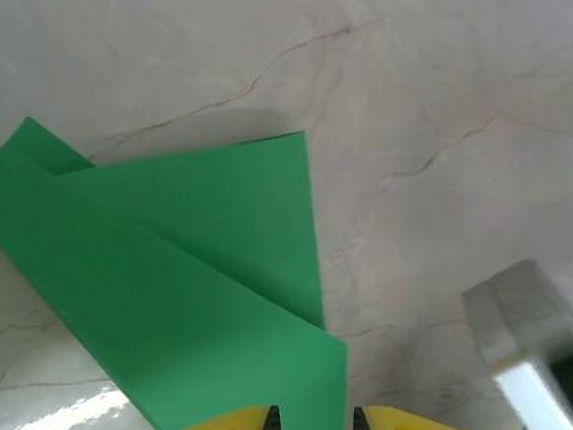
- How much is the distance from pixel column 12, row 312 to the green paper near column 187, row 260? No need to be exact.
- 4 cm.
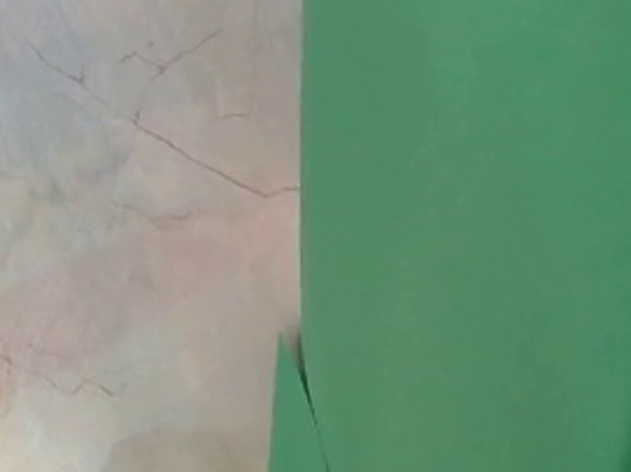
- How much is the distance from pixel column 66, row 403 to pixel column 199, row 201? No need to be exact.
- 10 cm.
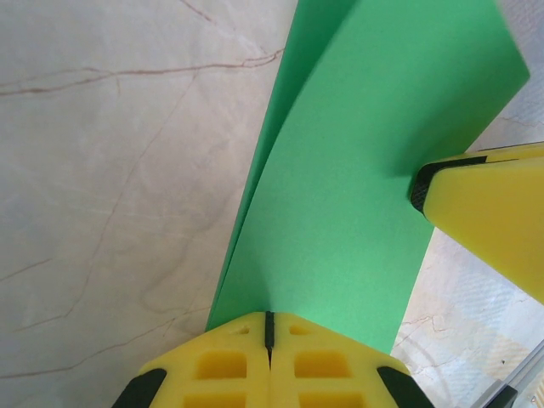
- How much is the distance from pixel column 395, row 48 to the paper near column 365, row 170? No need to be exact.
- 3 cm.
